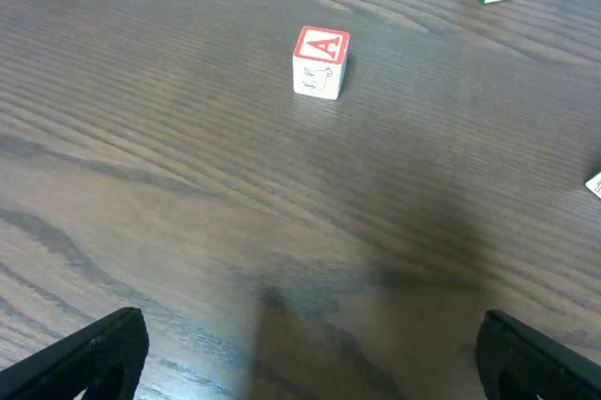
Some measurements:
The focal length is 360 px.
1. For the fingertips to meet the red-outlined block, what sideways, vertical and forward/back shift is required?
8 mm to the right, 60 mm up, 169 mm forward.
